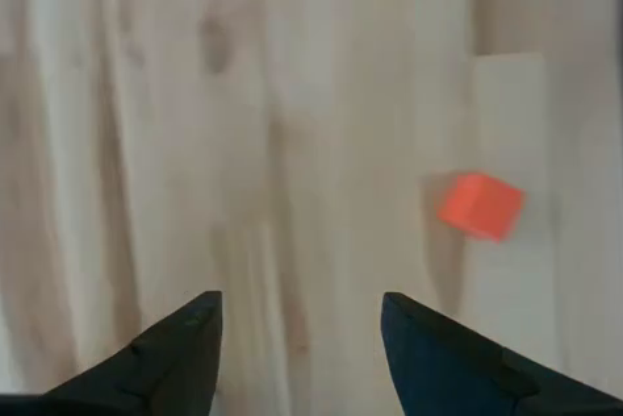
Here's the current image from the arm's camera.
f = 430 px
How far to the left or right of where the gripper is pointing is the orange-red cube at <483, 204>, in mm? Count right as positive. 111
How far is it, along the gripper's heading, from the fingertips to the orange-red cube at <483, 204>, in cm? 13.8
